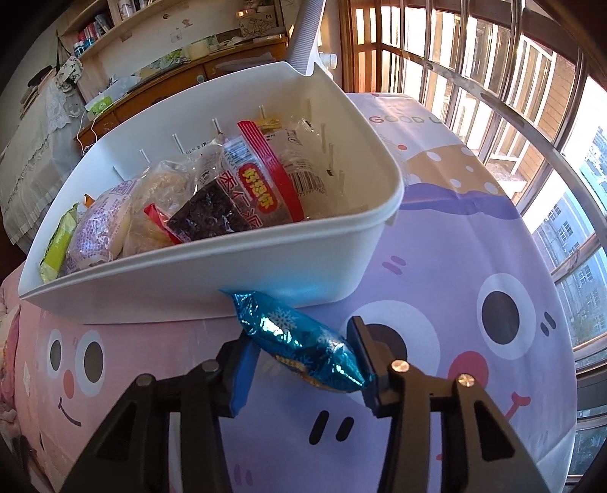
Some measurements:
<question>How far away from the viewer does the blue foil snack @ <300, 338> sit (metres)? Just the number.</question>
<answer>0.088</answer>
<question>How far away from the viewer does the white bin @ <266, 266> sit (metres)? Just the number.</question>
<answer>0.078</answer>
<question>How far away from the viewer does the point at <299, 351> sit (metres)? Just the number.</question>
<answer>0.086</answer>
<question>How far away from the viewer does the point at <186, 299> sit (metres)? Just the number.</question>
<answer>0.105</answer>
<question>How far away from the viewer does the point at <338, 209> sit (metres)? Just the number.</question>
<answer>0.146</answer>
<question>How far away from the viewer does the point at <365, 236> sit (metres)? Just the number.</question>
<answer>0.070</answer>
